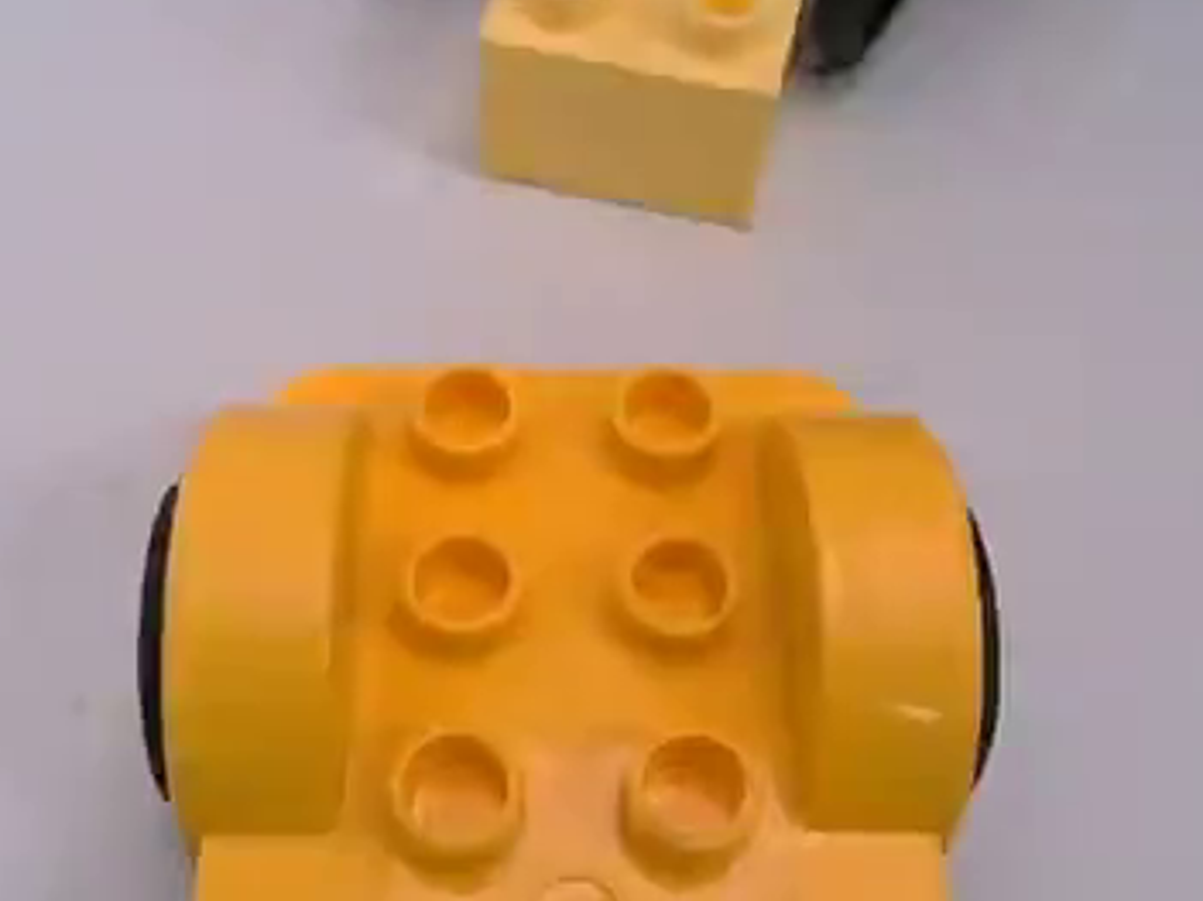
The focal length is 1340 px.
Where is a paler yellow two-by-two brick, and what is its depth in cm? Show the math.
Pixel: (646, 42)
Edges: (489, 2), (787, 68)
Size in pixels = √((787 − 489)² + (68 − 2)²) = 305 px
Actual size ≈ 3.3 cm
Distance = focal length × actual size / size in pixels = 1340 × 3.3 / 305 = 14.5 cm
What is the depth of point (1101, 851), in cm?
11.6
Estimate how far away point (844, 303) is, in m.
0.149
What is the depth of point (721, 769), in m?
0.093
